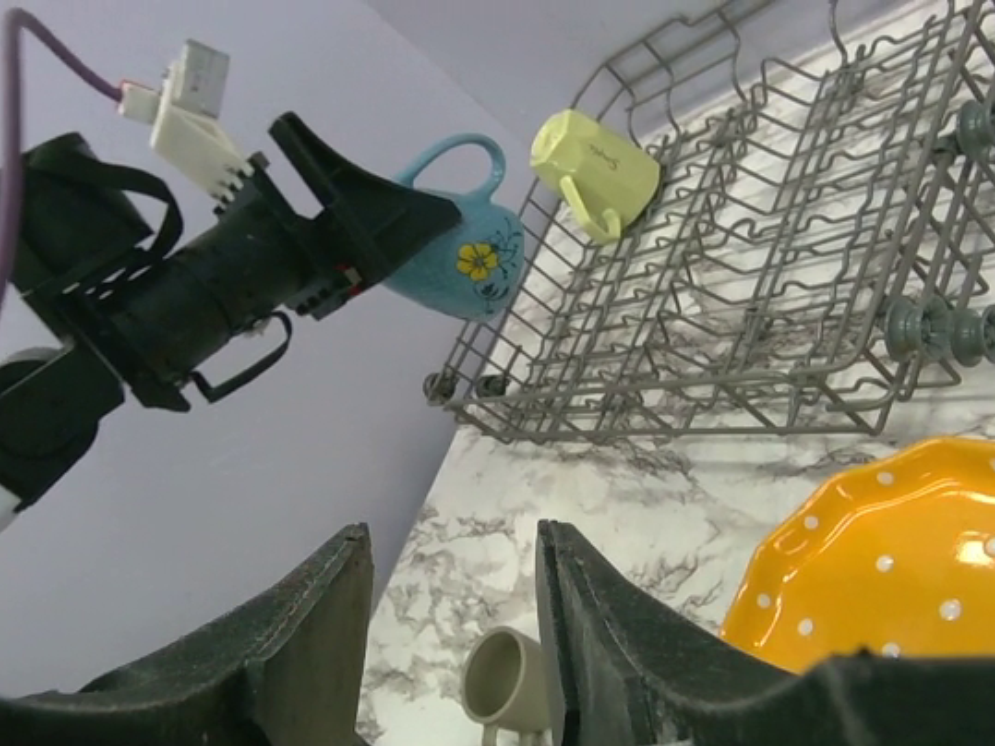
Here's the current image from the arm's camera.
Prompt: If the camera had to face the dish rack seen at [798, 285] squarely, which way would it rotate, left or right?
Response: Right.

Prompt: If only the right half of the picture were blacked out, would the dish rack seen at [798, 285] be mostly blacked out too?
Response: Yes.

